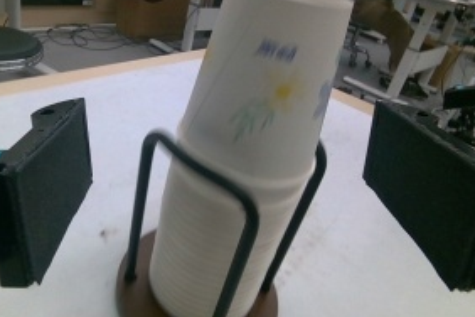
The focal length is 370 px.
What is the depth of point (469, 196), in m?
0.07
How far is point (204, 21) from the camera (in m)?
2.40
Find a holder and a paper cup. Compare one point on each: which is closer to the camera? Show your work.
Holder: pixel (142, 299), depth ≈ 22.6 cm
Paper cup: pixel (251, 123), depth ≈ 15.8 cm
Compare the depths: 15.8 < 22.6
Closer to the camera: paper cup
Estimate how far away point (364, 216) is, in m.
0.36
